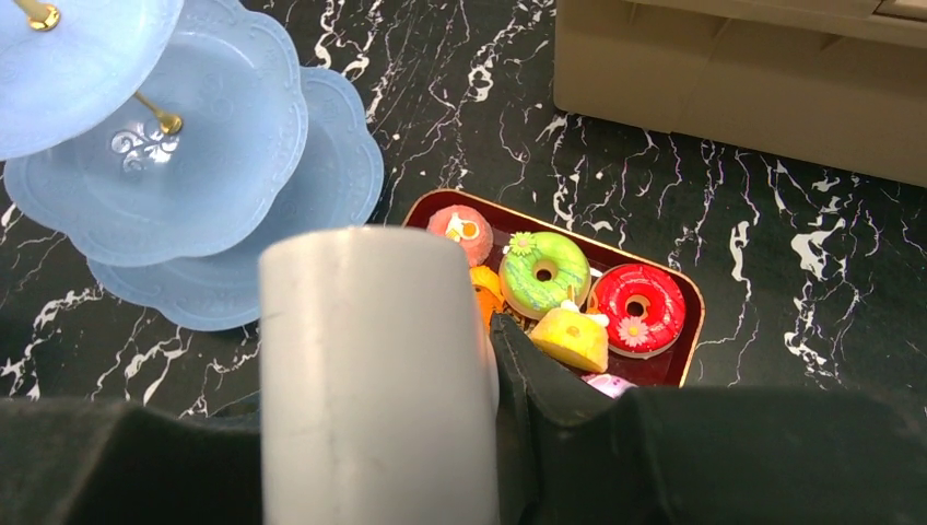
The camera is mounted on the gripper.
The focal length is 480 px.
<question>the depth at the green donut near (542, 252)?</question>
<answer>The camera is 36 cm from the green donut near (542, 252).</answer>
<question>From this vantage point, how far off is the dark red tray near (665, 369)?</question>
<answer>I'd estimate 35 cm.</answer>
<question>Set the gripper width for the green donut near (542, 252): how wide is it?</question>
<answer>Looks like 7 cm.</answer>
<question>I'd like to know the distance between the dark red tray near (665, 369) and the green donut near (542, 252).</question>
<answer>Roughly 12 cm in a straight line.</answer>
